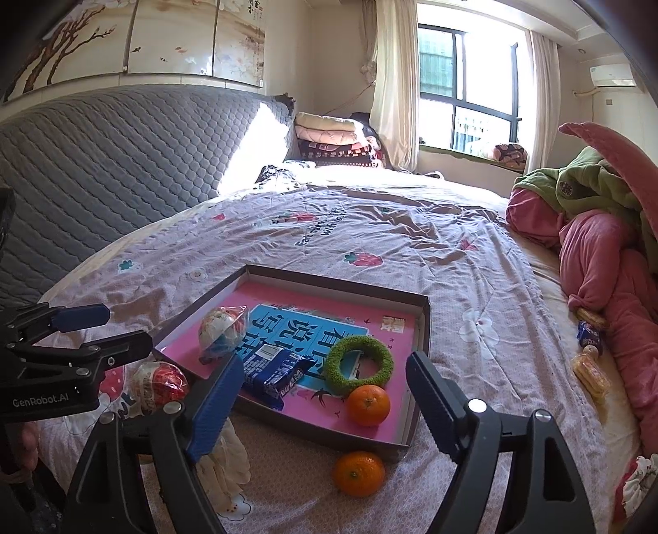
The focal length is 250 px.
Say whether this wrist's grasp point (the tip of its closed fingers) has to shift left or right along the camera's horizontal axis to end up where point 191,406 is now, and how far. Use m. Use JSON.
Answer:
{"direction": "left", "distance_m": 0.048}

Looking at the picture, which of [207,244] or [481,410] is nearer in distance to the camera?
[481,410]

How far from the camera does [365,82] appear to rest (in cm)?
200.3

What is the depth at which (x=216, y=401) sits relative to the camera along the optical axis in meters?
0.081

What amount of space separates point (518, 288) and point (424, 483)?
38.7 centimetres

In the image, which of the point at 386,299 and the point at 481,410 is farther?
the point at 386,299

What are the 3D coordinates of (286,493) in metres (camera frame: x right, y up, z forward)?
(-0.032, -0.167, 0.152)

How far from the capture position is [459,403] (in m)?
0.073

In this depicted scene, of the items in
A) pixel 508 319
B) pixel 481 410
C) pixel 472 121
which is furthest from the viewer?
pixel 472 121

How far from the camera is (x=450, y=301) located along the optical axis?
0.375 metres

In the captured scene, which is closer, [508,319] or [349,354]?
[349,354]

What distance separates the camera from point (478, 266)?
46.6 cm

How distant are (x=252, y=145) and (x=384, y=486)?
150.5cm

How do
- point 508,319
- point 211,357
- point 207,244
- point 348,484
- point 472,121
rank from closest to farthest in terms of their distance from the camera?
point 348,484 < point 211,357 < point 508,319 < point 207,244 < point 472,121

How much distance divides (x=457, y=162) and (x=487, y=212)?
2027 mm

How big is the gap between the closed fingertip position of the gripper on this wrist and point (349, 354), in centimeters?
16.2

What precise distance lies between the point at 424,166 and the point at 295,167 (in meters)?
1.682

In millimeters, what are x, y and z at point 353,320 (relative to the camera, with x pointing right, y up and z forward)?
(36, -44, 339)

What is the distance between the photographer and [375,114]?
2130mm

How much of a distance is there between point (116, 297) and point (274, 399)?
394 mm

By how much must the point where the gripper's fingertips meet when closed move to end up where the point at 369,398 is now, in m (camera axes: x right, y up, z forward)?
(0.035, -0.057, 0.067)

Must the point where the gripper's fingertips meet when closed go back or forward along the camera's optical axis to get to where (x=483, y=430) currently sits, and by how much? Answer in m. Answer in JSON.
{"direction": "back", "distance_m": 0.072}

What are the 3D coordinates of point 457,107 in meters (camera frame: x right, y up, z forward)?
(1.719, 2.382, 2.361)

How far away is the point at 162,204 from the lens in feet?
2.470

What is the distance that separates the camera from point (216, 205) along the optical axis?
781mm

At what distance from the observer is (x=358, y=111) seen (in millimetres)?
2199

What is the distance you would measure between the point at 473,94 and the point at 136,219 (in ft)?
12.449
